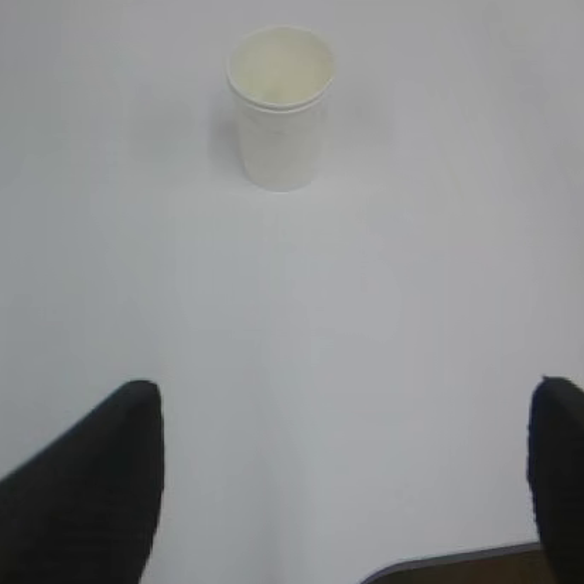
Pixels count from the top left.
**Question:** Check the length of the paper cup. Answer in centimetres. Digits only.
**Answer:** 10.4

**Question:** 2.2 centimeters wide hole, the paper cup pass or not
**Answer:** nope

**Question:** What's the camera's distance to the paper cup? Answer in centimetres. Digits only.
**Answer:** 45.8

